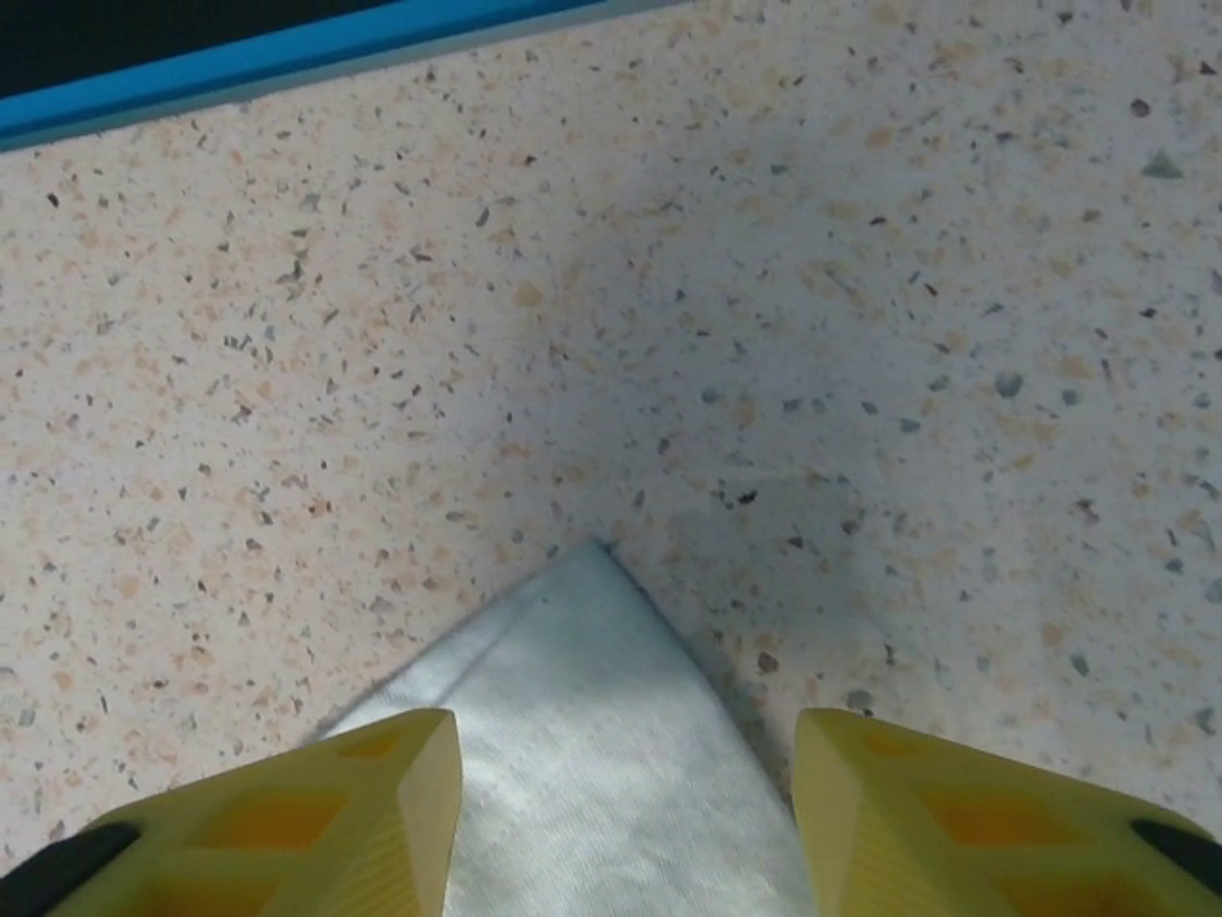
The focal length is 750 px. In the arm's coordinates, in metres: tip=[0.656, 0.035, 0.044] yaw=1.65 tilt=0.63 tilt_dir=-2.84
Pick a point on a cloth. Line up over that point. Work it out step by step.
Cloth: at (617, 797)
Going straight down, the gripper lands at: (648, 712)
Error right in the picture ≈ -0.005 m
Error up in the picture ≈ -0.013 m
Picture right, in the arm's axes = (cos(yaw), sin(yaw)) = (cos(1.65), sin(1.65)) = (-0.079, 0.997)
Picture up, in the arm's axes = (-sin(yaw), cos(yaw)) = (-0.997, -0.079)
Move = error right × picture right + error up × picture up = -0.005 × (-0.079, 0.997) + (-0.013) × (-0.997, -0.079) = (0.013, -0.004) m
New position = tip + move = (0.656, 0.035) + (0.013, -0.004) = (0.669, 0.031) m
Distance to move = √(0.013² + (-0.004)²) = 0.014 m
Already lined up (within 0.02 m)? 0.014 < 0.02, so yes
